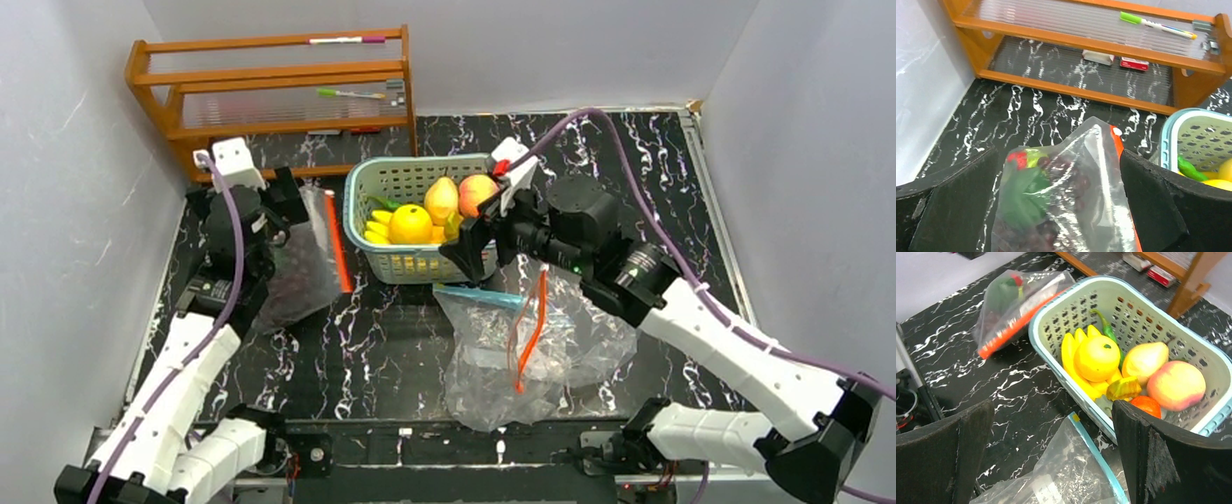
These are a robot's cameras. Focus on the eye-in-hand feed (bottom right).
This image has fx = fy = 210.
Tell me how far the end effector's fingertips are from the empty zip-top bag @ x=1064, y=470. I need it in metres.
0.295m
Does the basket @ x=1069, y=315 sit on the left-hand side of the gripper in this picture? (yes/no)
no
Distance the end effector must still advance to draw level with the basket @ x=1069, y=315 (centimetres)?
25.3cm
